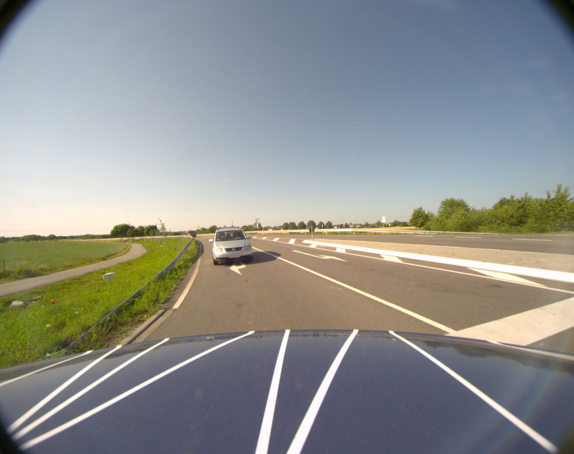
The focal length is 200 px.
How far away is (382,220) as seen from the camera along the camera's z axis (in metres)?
33.8

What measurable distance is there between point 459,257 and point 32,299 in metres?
16.0

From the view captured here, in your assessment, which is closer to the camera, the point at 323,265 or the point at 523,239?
the point at 323,265

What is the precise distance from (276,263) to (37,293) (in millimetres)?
9659

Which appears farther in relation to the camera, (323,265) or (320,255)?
(320,255)

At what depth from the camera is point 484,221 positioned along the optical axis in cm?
2968

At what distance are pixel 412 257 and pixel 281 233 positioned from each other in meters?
27.0

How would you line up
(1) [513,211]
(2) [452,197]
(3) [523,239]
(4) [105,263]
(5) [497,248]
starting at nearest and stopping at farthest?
(5) [497,248]
(3) [523,239]
(4) [105,263]
(1) [513,211]
(2) [452,197]

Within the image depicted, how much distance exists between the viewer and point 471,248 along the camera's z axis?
10.7m

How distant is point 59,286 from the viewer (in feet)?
30.8

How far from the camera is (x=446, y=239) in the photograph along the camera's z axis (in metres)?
15.1

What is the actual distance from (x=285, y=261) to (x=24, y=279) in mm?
16262

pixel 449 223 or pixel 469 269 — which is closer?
pixel 469 269

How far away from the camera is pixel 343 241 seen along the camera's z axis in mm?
17421

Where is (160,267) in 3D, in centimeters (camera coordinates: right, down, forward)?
(-625, 188, 987)

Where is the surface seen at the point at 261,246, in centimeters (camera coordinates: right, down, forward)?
(-235, 147, 1753)

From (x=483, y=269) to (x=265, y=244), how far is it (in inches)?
596

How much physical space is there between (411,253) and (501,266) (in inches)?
122

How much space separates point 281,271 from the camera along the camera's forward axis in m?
7.59

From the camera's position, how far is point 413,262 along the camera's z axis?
7.80 metres

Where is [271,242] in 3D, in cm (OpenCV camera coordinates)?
(-176, 132, 2081)

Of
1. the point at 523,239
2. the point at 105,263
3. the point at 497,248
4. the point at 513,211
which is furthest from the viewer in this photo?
the point at 513,211

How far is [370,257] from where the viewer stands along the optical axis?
9.30 metres
